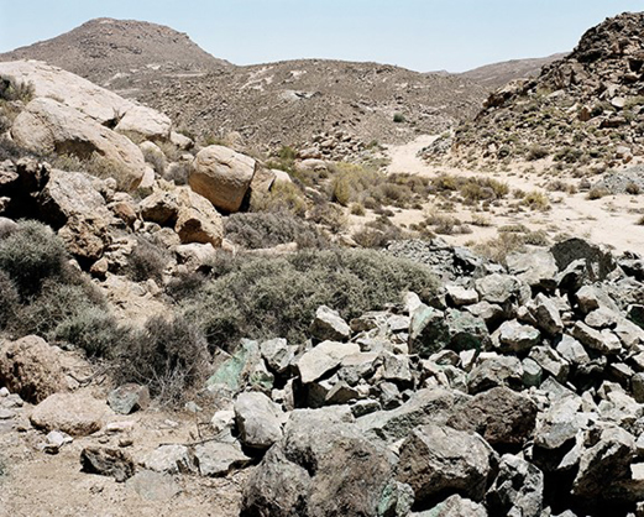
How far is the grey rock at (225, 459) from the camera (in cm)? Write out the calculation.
Edges: (194, 459), (251, 459)
Physical size ≈ 39.3 cm
Size in pixels = 251 - 194 = 57 px
Focal length ≈ 510 px
Depth = focal length * physical size / size in pixels = 510 * 39.3 / 57 = 351.6 cm
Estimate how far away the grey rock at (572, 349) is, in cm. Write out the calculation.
Edges: (560, 339), (588, 362)
Physical size ≈ 33.6 cm
Size in pixels = sqrt((588 - 560)^2 + (362 - 339)^2) = 36 px
Depth = focal length * physical size / size in pixels = 510 * 33.6 / 36 = 476.0 cm
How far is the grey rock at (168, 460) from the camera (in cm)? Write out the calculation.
Edges: (141, 463), (193, 463)
Physical size ≈ 35.8 cm
Size in pixels = 193 - 141 = 52 px
Depth = focal length * physical size / size in pixels = 510 * 35.8 / 52 = 351.1 cm
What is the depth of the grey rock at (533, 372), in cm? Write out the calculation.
Edges: (529, 357), (529, 387)
Physical size ≈ 25.1 cm
Size in pixels = 387 - 357 = 30 px
Depth = focal length * physical size / size in pixels = 510 * 25.1 / 30 = 426.7 cm
